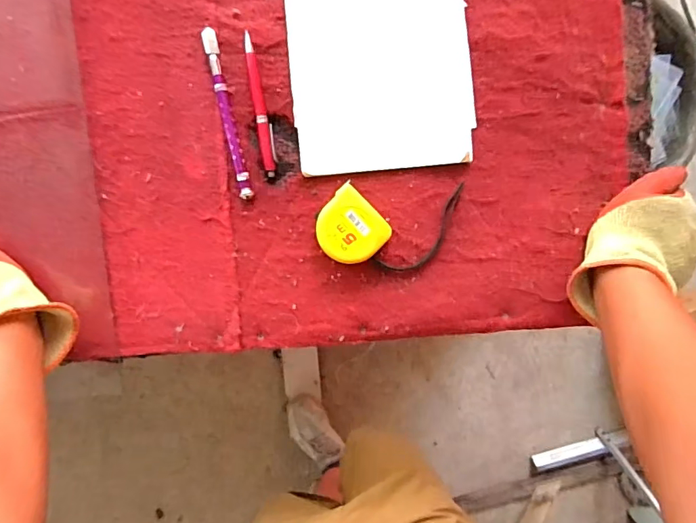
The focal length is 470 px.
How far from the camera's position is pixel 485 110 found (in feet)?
1.617

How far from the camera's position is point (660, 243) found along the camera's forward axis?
467 mm

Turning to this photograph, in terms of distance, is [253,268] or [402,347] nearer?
[253,268]

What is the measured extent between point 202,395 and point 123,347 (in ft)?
3.029

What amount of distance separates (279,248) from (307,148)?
10.8cm

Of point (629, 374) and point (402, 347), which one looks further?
point (402, 347)

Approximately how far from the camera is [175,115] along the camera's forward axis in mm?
479

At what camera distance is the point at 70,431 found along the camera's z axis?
1.270 metres

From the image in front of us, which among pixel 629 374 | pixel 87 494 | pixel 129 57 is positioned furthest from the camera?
pixel 87 494

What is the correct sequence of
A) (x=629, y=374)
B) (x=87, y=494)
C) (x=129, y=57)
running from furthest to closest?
1. (x=87, y=494)
2. (x=129, y=57)
3. (x=629, y=374)

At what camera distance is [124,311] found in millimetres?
489

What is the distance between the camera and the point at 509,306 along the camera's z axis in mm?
512

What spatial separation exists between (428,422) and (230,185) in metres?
1.127

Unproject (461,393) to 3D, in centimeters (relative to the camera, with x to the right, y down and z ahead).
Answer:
(33.1, 38.6, 137.7)

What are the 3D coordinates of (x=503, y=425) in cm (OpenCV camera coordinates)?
(46.8, 49.4, 142.0)

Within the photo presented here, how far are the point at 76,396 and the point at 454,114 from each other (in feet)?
4.084

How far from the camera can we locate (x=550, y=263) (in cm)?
50.9

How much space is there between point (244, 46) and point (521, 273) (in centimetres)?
37.0

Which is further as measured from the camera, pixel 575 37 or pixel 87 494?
pixel 87 494

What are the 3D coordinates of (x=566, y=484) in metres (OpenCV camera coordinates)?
(0.656, 0.668, 1.417)

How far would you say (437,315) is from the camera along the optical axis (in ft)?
1.655

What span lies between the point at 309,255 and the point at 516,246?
22.2 centimetres

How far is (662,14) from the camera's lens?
1230 mm
